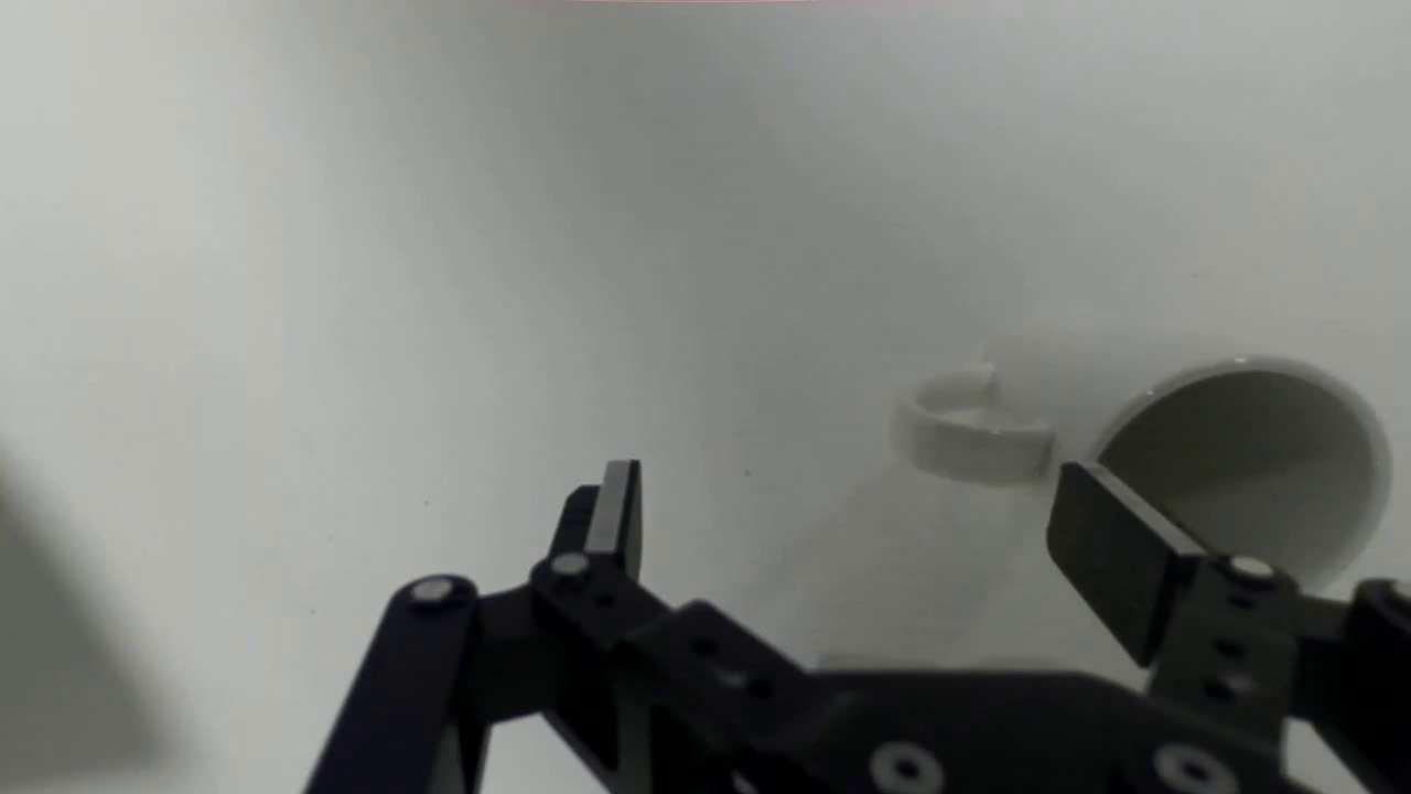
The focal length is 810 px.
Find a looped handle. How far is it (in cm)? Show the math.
Pixel: (976, 455)
Opposite edges: (965, 482), (985, 364)
Apparent size = sqrt((985 - 965)^2 + (482 - 364)^2) = 120 px
Physical size: about 4.4 cm
Distance = focal length * physical size / apparent size = 810 * 4.4 / 120 = 29.7 cm
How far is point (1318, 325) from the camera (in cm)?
28.0
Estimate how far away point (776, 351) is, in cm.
28.8
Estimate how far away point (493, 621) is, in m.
0.114
